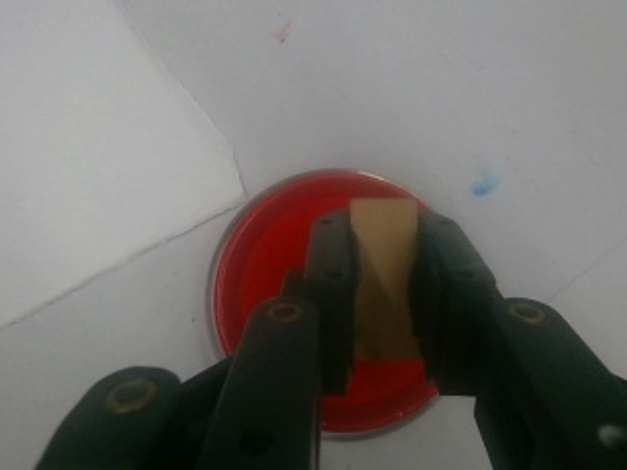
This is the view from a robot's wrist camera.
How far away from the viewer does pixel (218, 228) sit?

0.14 m.

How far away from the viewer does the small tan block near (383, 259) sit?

0.10 m.

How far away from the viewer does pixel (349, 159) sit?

0.15 m.

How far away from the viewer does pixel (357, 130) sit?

0.16 m.

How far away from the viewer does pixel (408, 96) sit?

0.16 m.

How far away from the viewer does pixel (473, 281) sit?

0.08 m.

